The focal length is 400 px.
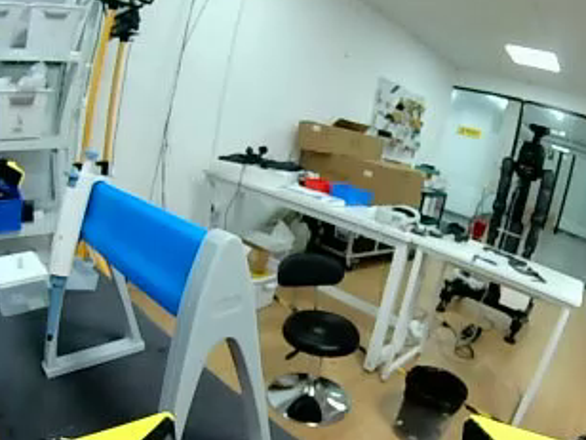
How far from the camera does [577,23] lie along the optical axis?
97.81 inches

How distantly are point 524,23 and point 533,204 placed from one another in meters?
1.823

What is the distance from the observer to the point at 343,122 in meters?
3.894

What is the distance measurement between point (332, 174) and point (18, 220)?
2528mm

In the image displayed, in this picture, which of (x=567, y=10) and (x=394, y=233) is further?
(x=567, y=10)

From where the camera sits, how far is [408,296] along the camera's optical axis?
5.821ft

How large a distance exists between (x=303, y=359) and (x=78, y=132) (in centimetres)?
161.6

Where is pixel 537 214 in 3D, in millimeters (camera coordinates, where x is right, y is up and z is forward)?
(1797, 98, 2586)

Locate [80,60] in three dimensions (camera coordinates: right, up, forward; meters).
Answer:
(-1.014, 0.796, 1.629)

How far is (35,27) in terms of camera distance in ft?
4.716

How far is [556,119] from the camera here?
181.29 inches

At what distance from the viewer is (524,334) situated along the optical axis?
8.787 ft

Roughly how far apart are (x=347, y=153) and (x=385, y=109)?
1.236 metres

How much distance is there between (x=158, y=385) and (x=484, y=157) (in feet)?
19.327

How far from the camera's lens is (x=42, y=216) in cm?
178.8

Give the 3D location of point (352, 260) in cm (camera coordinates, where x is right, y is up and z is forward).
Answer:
(52.0, -34.3, 345.5)

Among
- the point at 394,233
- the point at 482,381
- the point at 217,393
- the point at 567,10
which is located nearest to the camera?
the point at 217,393

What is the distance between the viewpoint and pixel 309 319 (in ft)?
5.398

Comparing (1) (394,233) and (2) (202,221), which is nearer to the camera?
(1) (394,233)

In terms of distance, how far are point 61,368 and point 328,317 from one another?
1327mm

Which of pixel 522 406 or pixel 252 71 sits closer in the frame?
pixel 522 406

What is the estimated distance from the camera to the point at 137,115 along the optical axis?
8.118 feet

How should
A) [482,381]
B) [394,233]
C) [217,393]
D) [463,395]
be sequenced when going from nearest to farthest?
[217,393] < [463,395] < [394,233] < [482,381]
